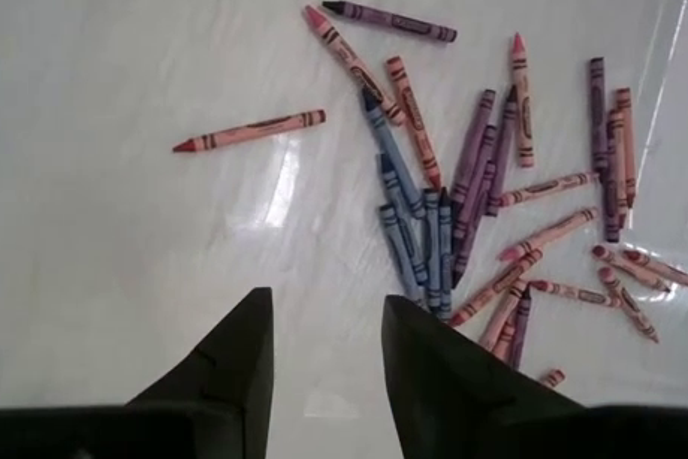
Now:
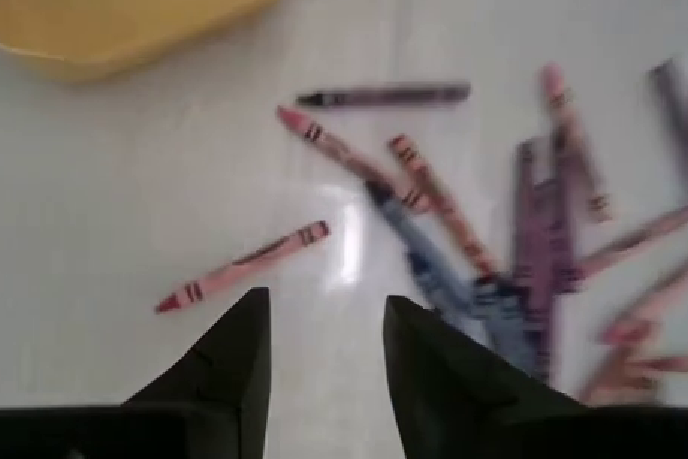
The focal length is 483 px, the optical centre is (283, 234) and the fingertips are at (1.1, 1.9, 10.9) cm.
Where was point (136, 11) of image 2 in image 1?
out of view
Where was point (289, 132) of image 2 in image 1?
[310, 30]
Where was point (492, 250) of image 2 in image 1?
[442, 168]
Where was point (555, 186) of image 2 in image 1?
[498, 131]
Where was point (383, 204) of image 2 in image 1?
[370, 110]
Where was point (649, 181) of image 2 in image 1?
[566, 146]
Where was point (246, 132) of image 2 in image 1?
[273, 20]
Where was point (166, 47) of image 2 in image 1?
out of view
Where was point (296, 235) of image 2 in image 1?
[299, 116]
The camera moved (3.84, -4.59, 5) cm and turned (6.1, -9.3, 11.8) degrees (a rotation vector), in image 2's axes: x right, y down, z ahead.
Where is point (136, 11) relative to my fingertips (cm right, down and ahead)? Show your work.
In image 1: out of view, so can't triangulate
Depth by eye: about 23.8 cm
Right of the camera = (x - centre x) * depth / focal length = (136 - 283) * 23.8 / 483 = -7.2 cm
Down from the camera = (y - centre y) * depth / focal length = (11 - 234) * 23.8 / 483 = -11.0 cm
Offset = (right, down, depth) - fingertips = (-7.2, -11.0, 23.8) - (1.1, 1.9, 10.9) = (-8.3, -12.9, 12.9) cm
Would the fingertips close on that exact spot? no
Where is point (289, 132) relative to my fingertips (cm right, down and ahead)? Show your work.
In image 1: (310, 30)
Lens distortion: small
With the camera's turn undone = (310, 30) rotated by (-6.1, 9.3, -11.8) degrees = (350, 76)
Disparity in x = 350 - 289 = 61 px
Pixels from centre = 350 - 283 = 67 px
Depth = (focal length * move right - pixels from centre * move ahead) / disparity = (483 * 3.84 - 67 * 5) / 61 = (1854.72 - 335) / 61 = 1519.72 / 61 = 24.9 cm
Right of the camera = (x - centre x) * depth / focal length = (289 - 283) * 24.9 / 483 = 0.3 cm
Down from the camera = (y - centre y) * depth / focal length = (132 - 234) * 24.9 / 483 = -5.3 cm
Offset = (right, down, depth) - fingertips = (0.3, -5.3, 24.9) - (1.1, 1.9, 10.9) = (-0.8, -7.2, 14.0) cm
Would the fingertips close on that exact spot? no
